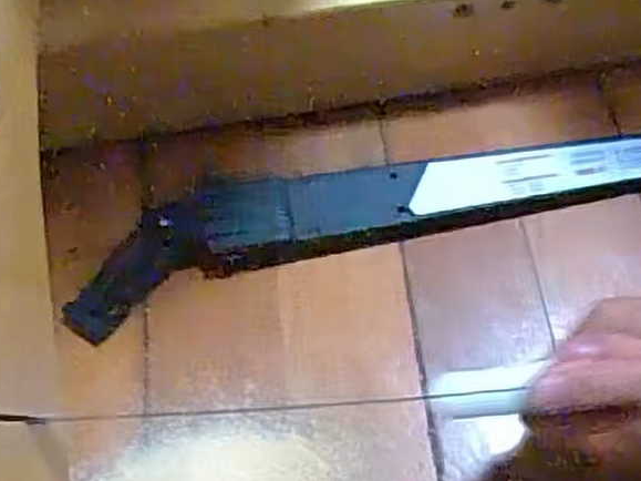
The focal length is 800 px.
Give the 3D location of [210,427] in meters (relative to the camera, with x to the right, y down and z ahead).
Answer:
(-0.069, 0.117, 0.508)

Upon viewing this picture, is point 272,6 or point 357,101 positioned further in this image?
point 357,101

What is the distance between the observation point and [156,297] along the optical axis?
0.553 metres

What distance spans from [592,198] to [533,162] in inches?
2.02

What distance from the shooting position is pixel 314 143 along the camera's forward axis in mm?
620

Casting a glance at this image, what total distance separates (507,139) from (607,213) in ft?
0.318

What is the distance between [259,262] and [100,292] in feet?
0.358

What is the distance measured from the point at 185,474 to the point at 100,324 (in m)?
0.121

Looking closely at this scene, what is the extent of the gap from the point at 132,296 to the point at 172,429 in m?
0.098

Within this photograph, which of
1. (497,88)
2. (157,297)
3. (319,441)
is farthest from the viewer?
(497,88)

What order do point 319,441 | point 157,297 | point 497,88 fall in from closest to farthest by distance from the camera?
point 319,441 < point 157,297 < point 497,88

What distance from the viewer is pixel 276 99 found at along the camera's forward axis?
23.41 inches

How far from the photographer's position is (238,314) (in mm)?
561

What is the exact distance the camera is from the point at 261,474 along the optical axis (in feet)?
1.624

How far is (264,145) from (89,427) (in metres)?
0.239

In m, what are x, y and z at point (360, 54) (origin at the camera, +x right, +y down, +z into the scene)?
(0.029, -0.134, 0.578)

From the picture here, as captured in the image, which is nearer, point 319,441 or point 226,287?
point 319,441

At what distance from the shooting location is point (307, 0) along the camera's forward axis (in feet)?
1.770

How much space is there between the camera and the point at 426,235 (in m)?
0.574

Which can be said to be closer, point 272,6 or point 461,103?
point 272,6

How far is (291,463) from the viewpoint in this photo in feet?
1.631

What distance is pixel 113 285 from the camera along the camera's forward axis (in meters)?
0.551

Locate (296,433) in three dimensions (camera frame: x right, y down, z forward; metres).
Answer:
(-0.015, 0.121, 0.505)
